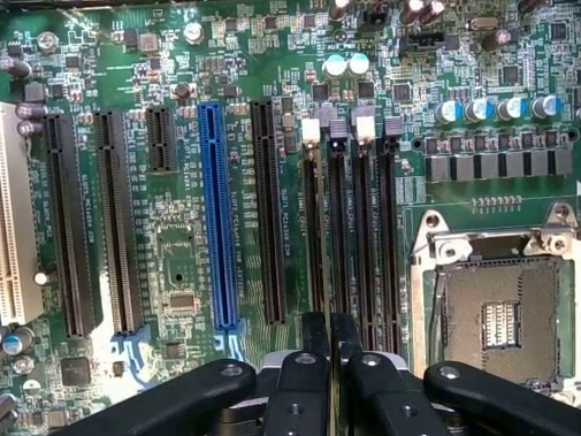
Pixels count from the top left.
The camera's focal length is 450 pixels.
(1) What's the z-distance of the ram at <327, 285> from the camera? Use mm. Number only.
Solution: 191
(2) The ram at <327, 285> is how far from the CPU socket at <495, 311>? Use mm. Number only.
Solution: 74
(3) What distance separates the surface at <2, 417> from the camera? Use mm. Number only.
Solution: 189
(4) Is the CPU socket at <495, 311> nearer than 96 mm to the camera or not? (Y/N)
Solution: N
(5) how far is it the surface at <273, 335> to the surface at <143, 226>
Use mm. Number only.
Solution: 72
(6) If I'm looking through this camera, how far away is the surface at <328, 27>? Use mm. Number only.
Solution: 182
